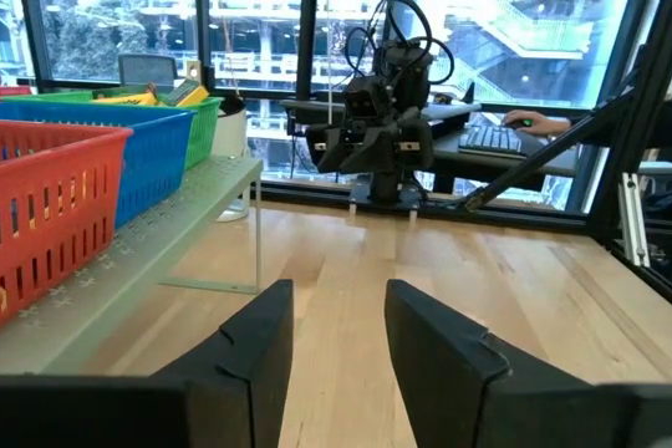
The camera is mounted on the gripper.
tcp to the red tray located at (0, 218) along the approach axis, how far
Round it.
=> In the pointing direction, the distance still to close between the jaws and the red tray located at (0, 218) is 3 cm.
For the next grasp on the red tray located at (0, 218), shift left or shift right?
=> To center on the red tray located at (0, 218), the arm must translate left.
